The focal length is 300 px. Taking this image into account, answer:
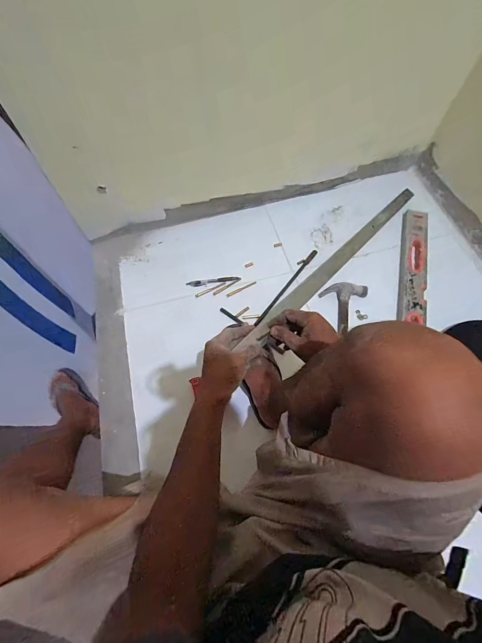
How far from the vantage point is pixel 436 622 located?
24.6 cm

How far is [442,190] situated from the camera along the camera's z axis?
902 mm

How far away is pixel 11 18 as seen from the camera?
19.13 inches

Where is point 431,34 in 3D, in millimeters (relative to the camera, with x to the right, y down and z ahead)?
(438, -658, 679)

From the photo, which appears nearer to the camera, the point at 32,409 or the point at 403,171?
the point at 32,409

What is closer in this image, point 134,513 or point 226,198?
point 134,513

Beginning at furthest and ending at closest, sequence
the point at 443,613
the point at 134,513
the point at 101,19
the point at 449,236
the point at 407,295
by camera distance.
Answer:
1. the point at 449,236
2. the point at 407,295
3. the point at 101,19
4. the point at 134,513
5. the point at 443,613

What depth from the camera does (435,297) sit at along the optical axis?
0.950 meters

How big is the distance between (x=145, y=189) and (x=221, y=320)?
414 millimetres

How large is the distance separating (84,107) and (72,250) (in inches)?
18.96

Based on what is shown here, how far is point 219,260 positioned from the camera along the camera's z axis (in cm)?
84.9

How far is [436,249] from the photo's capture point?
908 millimetres

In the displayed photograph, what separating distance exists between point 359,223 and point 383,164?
217 mm

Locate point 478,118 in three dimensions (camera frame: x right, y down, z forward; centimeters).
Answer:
(60.6, -51.8, 75.4)

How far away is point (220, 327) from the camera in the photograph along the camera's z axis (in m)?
0.756

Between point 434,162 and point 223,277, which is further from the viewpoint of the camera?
point 434,162

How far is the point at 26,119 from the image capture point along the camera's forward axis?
0.579 metres

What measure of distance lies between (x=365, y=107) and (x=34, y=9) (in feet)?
2.429

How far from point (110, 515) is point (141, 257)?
64.0 cm

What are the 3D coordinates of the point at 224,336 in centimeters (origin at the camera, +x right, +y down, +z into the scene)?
(-2.8, 2.6, 49.8)

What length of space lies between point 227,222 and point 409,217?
1.802 feet

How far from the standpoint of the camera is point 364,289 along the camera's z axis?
77.0 centimetres

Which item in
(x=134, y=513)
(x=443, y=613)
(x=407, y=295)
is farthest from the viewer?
(x=407, y=295)
